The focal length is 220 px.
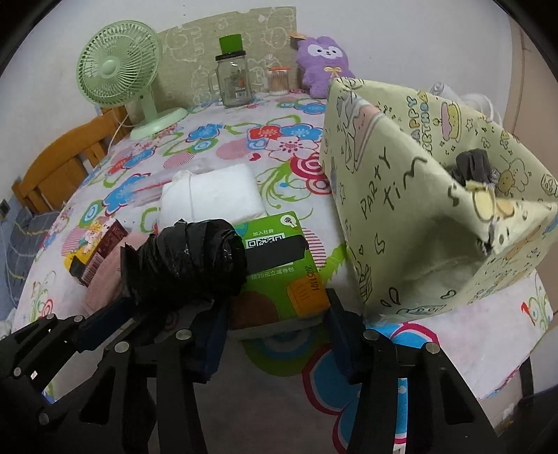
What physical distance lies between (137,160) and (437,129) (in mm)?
442

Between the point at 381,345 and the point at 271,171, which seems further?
the point at 271,171

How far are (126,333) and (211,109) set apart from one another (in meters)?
0.542

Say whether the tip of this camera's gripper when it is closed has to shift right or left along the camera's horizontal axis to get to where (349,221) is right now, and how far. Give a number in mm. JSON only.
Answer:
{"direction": "right", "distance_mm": 42}

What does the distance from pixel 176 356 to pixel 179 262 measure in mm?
45

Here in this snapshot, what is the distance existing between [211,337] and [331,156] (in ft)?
0.467

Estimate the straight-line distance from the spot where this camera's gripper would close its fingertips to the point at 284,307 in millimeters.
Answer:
30

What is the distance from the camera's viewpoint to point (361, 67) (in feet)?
1.525

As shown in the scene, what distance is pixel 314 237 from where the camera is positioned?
0.159 metres

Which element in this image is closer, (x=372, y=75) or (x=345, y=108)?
(x=345, y=108)

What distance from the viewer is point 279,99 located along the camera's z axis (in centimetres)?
44.2

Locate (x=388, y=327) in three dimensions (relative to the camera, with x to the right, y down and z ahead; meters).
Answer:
(0.067, 0.053, 0.109)

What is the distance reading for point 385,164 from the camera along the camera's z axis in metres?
0.068

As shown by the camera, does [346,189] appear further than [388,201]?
Yes

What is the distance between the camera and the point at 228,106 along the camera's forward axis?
432 millimetres

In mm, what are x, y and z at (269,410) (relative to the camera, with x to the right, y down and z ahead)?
(-4, 90, 88)

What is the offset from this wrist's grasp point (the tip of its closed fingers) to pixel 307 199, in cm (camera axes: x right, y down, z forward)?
(2.6, -7.2, 5.9)

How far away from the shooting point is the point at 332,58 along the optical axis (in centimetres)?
37.2

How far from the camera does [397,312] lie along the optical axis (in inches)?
3.16

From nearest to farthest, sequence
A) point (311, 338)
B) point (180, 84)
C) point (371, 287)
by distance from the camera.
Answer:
point (371, 287) < point (311, 338) < point (180, 84)

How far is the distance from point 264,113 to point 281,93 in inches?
6.95

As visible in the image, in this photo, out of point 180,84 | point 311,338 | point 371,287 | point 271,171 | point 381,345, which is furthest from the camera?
point 180,84

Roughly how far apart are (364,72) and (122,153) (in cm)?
71.1

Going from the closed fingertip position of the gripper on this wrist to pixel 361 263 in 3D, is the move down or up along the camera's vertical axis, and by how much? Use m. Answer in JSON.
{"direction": "up", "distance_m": 0.024}

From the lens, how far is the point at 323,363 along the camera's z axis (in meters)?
0.102

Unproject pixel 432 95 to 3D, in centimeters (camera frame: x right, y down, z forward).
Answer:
(14.1, -13.0, 12.4)

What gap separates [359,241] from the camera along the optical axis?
4.22 inches
